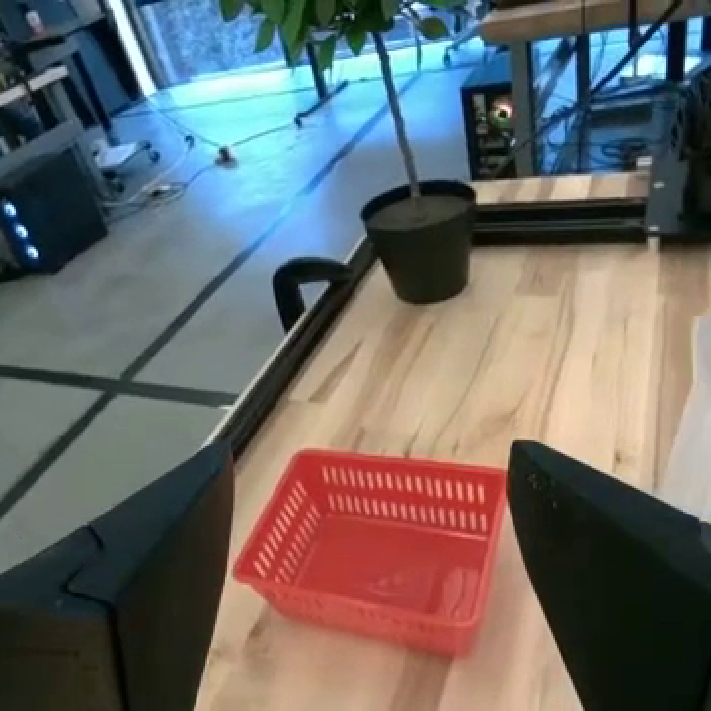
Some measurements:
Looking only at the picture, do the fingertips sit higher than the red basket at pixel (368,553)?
yes

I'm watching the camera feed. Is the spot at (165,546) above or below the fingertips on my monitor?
below

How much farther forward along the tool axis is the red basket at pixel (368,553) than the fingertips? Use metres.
0.277

